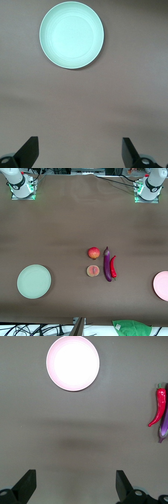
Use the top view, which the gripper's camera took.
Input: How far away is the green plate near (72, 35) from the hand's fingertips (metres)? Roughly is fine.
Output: 0.44 metres from the fingertips.
